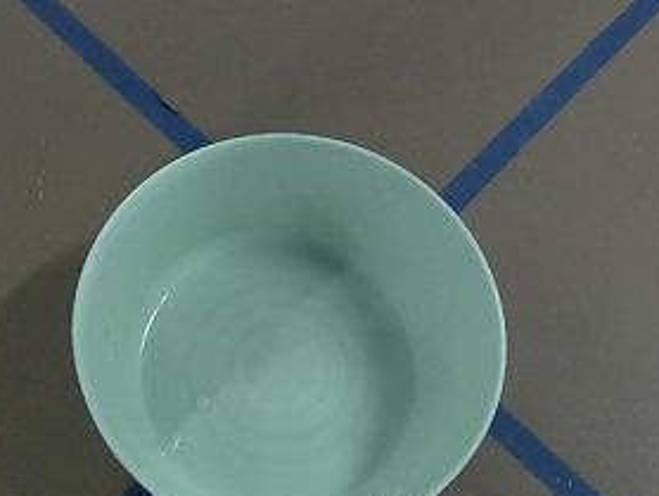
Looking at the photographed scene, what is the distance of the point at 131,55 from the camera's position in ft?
1.27

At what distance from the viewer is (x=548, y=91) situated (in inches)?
15.77

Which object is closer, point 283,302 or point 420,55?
point 283,302

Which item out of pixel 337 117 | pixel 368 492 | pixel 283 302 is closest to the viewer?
pixel 368 492

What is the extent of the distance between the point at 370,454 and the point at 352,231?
0.227 feet

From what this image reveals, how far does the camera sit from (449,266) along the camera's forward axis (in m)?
0.33

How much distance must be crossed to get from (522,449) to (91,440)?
132 millimetres

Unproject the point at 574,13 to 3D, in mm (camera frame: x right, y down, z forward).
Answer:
(94, -90, 417)

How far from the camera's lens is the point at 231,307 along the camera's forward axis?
0.34 m

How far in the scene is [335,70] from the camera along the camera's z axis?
394 mm

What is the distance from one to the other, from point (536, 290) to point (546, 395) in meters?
0.04

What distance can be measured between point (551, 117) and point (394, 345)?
11.0 cm

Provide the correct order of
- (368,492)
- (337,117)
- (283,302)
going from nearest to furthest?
(368,492), (283,302), (337,117)

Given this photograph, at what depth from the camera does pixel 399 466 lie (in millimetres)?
325

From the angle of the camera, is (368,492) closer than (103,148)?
Yes

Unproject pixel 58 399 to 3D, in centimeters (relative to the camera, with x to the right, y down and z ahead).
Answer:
(-8.2, 4.6, 33.2)

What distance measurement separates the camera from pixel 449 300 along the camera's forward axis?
1.087 ft

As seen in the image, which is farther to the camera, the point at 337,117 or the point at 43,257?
the point at 337,117

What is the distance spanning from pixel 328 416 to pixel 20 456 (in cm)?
9.2

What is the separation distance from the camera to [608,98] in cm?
40.3

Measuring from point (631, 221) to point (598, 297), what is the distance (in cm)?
3.3

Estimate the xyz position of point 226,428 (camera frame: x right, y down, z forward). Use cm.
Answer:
(-3.1, 5.4, 32.9)

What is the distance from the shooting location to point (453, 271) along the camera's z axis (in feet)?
1.08
